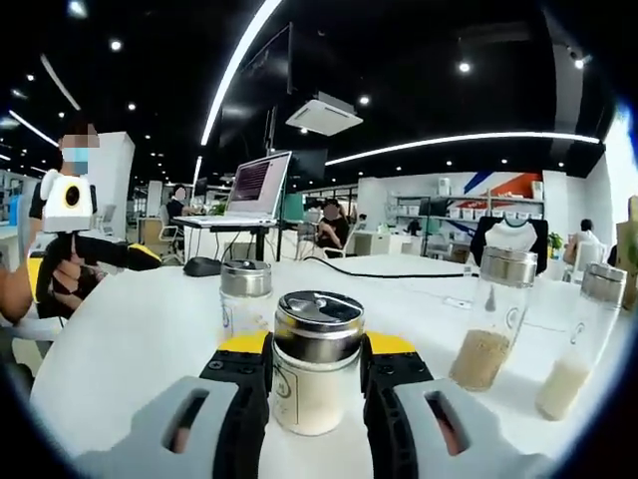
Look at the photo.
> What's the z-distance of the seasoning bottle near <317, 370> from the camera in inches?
3.2 in.
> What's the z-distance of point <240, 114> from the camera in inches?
27.9 in.
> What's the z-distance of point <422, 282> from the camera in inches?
18.9 in.
